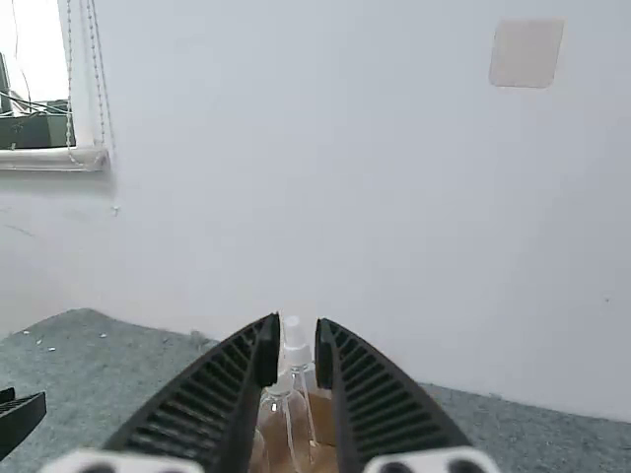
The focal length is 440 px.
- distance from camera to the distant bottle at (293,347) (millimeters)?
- 376 mm
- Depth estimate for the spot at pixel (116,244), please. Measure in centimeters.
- 68.0 cm
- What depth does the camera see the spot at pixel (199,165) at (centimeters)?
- 58.3 cm
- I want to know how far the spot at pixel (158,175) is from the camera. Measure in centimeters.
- 61.8 cm
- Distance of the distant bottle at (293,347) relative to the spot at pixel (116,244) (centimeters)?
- 42.9 cm
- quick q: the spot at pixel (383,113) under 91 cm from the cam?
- yes
